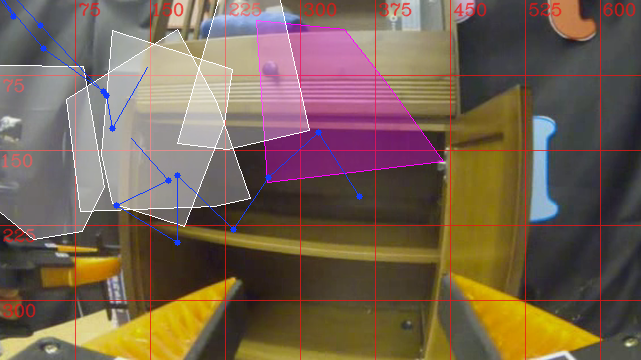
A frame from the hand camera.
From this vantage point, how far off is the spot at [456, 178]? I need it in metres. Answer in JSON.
{"result_m": 0.434}
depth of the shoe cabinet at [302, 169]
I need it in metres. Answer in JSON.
{"result_m": 0.898}
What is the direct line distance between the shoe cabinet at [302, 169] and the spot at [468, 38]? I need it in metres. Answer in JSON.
{"result_m": 0.582}
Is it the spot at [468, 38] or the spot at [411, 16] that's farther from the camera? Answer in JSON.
{"result": "spot at [468, 38]"}
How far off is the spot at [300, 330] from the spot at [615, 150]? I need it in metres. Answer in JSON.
{"result_m": 0.964}
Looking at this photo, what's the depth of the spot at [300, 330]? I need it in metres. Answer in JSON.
{"result_m": 0.778}
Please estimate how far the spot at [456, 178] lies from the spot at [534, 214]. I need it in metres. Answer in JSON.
{"result_m": 0.532}
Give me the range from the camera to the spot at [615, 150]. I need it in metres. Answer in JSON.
{"result_m": 0.759}
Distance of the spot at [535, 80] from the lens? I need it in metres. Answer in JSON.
{"result_m": 0.801}
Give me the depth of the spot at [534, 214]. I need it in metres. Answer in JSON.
{"result_m": 0.805}
